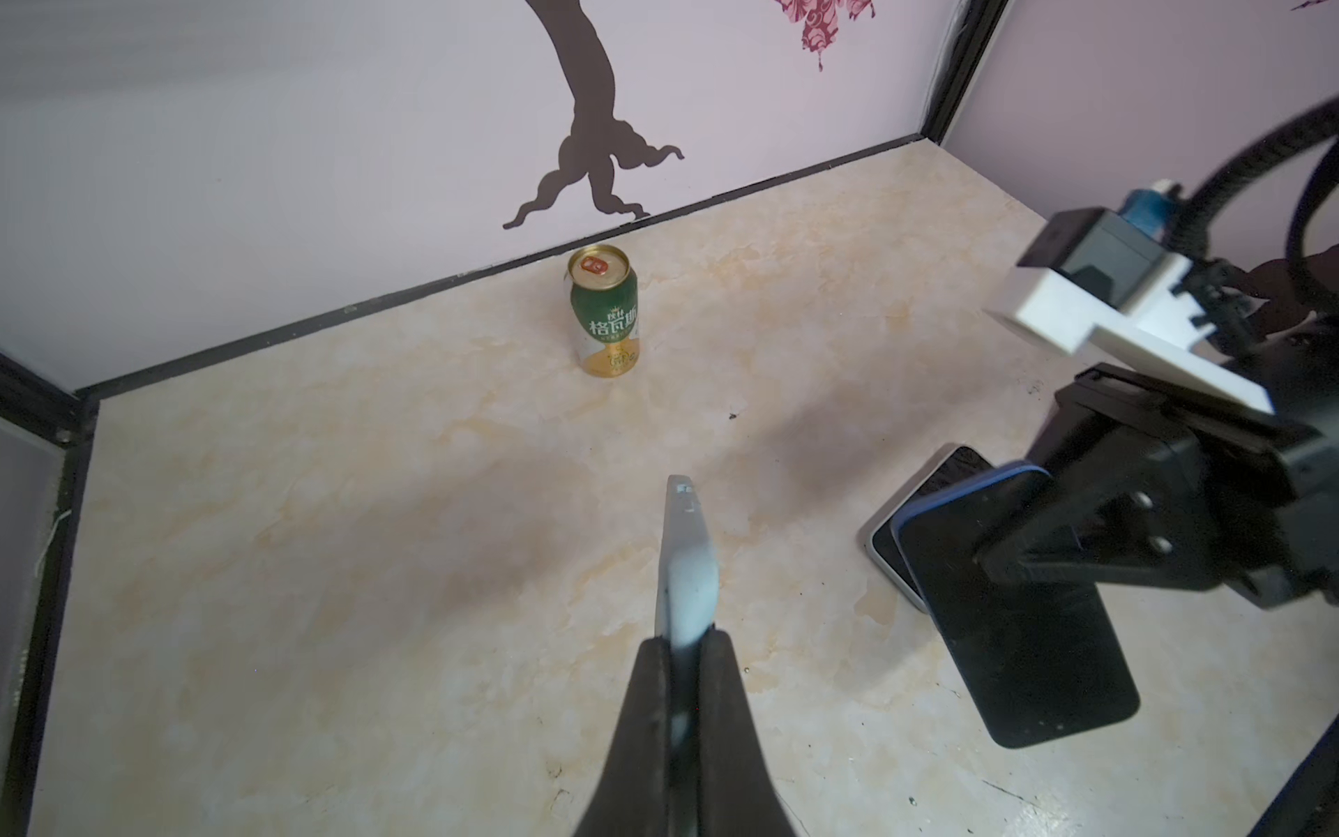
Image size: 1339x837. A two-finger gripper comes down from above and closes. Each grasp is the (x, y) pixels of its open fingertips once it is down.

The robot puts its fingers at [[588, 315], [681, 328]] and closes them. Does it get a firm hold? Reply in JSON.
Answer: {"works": false, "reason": "finger_hits_object"}

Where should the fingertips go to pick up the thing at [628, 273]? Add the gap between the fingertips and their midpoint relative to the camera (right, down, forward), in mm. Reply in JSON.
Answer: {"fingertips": [[556, 302], [647, 292]], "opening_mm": 83, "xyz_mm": [-68, -86, 425]}

